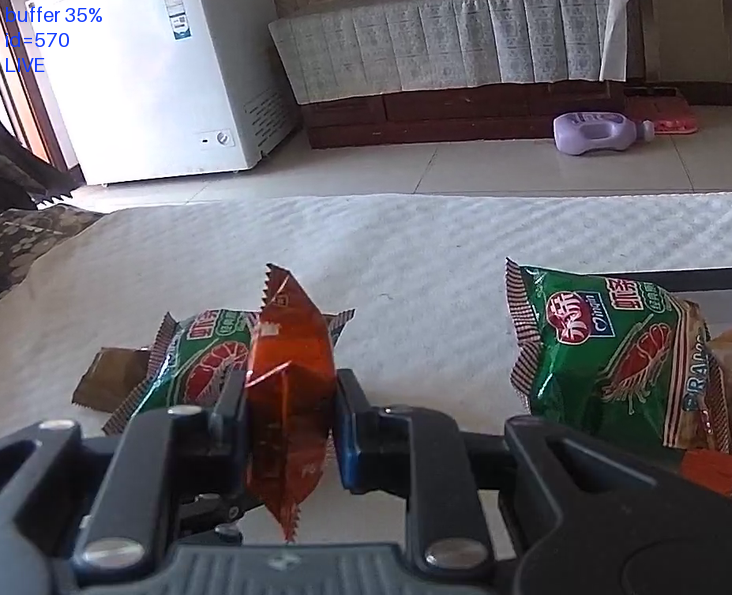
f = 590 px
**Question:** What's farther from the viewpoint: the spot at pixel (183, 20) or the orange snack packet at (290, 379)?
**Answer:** spot at pixel (183, 20)

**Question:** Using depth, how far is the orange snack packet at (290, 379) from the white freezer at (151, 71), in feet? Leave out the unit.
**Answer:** 6.8

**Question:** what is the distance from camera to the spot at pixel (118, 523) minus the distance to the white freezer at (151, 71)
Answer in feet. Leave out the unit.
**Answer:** -5.9

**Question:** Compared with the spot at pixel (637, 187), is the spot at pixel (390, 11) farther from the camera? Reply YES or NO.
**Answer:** YES.

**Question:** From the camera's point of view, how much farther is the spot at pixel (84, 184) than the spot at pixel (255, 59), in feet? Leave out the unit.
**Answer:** 1.2

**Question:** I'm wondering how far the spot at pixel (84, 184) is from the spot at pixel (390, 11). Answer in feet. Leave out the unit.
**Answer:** 5.1

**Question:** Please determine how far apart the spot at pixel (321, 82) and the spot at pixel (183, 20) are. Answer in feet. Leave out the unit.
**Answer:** 1.8

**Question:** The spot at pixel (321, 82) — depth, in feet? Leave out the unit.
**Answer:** 6.4

